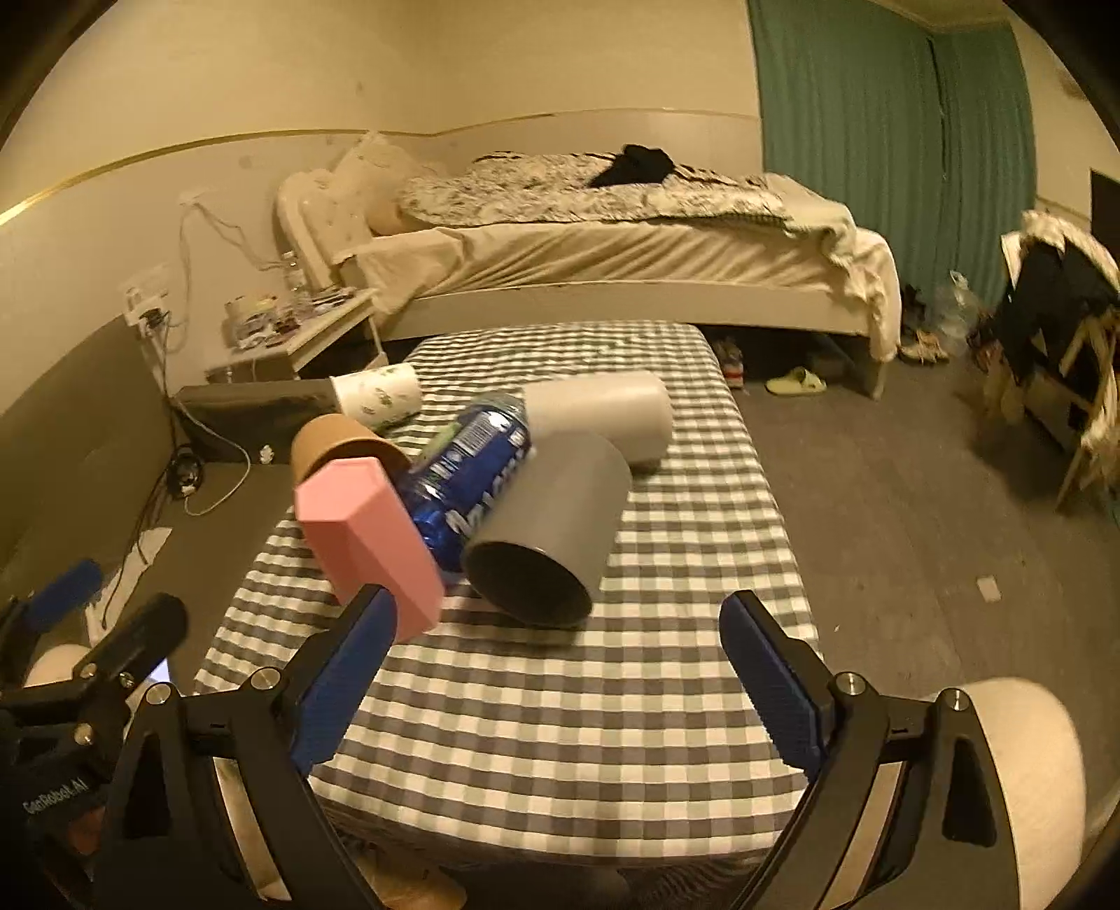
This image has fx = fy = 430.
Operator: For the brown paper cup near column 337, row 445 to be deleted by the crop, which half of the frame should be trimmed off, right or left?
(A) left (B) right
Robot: (A)
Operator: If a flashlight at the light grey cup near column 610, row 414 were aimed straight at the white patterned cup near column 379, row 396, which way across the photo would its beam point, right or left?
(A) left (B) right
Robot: (A)
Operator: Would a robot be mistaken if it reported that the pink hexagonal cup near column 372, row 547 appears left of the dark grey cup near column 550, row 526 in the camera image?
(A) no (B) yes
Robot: (A)
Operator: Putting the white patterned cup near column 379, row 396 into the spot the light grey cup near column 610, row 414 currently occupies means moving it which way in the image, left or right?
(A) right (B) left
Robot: (A)
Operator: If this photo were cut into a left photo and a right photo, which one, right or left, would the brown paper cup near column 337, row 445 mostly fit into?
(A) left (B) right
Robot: (A)
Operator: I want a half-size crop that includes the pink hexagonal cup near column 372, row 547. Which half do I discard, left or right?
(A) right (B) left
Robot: (A)
